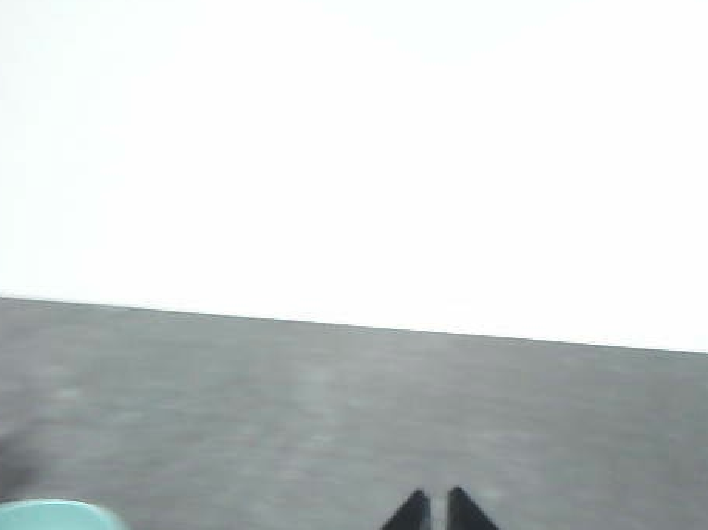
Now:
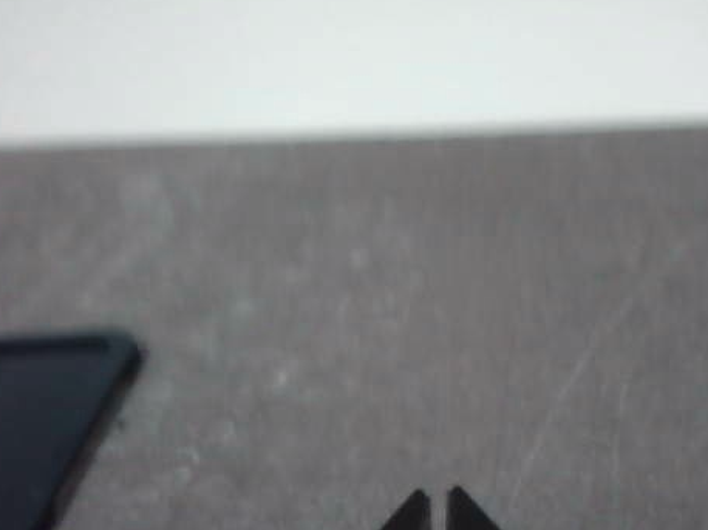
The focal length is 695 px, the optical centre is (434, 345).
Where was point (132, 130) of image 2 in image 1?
[310, 318]
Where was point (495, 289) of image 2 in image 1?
out of view
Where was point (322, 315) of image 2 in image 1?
out of view
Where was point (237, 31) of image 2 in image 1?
[410, 252]
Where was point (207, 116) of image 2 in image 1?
[374, 314]
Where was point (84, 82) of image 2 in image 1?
[279, 278]
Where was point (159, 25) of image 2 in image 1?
[348, 242]
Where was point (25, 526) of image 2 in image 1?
out of view
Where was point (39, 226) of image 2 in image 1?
[232, 419]
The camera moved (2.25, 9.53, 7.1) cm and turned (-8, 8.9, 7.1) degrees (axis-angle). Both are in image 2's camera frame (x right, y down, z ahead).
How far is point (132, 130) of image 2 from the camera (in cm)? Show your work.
Match in image 1: (310, 318)
Lens distortion: small
Corrected for the turn = (310, 318) rotated by (8, -8.9, -7.1) degrees = (183, 240)
Parallax in y = 240 - 130 = 110 px
Pixels from centre = 240 - 345 = -105 px
Depth = (focal length * move down - pixels from centre * move ahead) / parallax = (695 * 9.53 - (-105) * 7.1) / 110 = (6623.35 - (-745.5)) / 110 = 7368.85 / 110 = 67.0 cm
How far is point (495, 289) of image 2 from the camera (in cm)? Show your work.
Match in image 1: out of view, so can't triangulate
Depth by eye ≈ 41.2 cm
